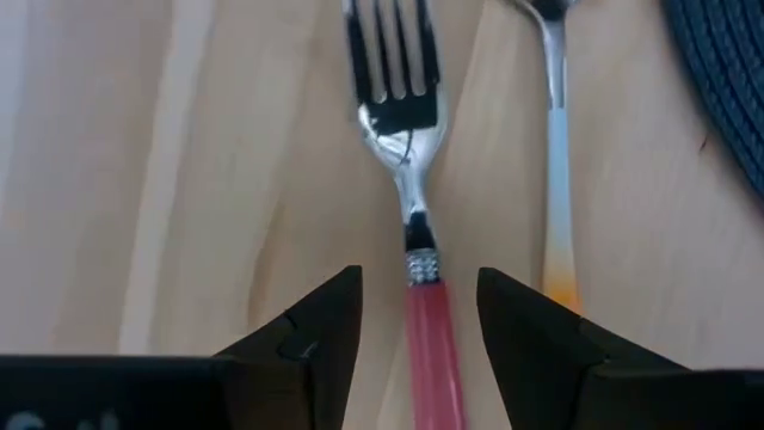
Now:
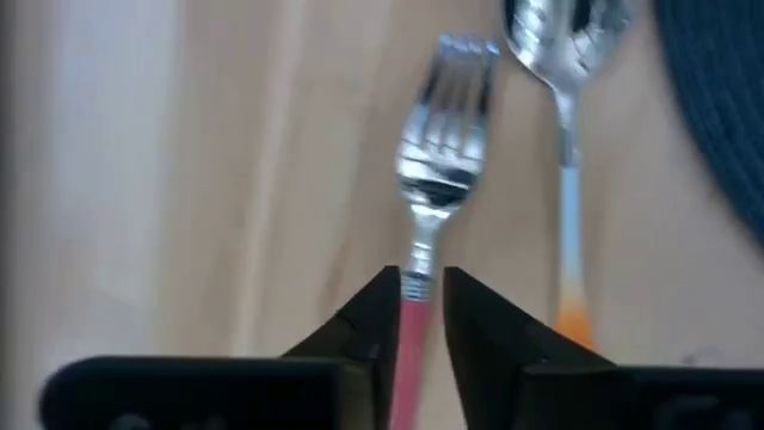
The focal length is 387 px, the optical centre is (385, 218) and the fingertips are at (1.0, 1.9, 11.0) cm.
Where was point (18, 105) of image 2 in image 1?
out of view
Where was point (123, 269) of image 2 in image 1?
out of view
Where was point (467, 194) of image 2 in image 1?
[438, 135]
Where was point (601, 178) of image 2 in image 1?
[590, 120]
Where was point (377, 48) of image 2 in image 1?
out of view
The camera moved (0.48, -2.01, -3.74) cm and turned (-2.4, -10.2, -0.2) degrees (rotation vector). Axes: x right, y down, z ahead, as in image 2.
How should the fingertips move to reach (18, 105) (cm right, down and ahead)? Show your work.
Match in image 1: out of view, so can't triangulate
Estimated depth ~ 21.4 cm
Right of the camera ~ -20.6 cm
Down from the camera ~ -6.3 cm
Offset = (right, down, depth) - fingertips = (-20.6, -6.3, 21.4) - (1.0, 1.9, 11.0) = (-21.6, -8.2, 10.4) cm
Is that point where the fingertips would close? no
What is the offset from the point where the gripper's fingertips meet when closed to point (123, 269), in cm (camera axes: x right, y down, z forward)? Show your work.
Match in image 1: out of view, so can't triangulate
Estimated depth ~ 21.5 cm
Right of the camera = (x - centre x) * depth / focal length = (123 - 385) * 21.5 / 387 = -14.6 cm
Down from the camera = (y - centre y) * depth / focal length = (269 - 218) * 21.5 / 387 = 2.8 cm
Offset = (right, down, depth) - fingertips = (-14.6, 2.8, 21.5) - (1.0, 1.9, 11.0) = (-15.6, 0.9, 10.5) cm
Is that point where the fingertips would close? no
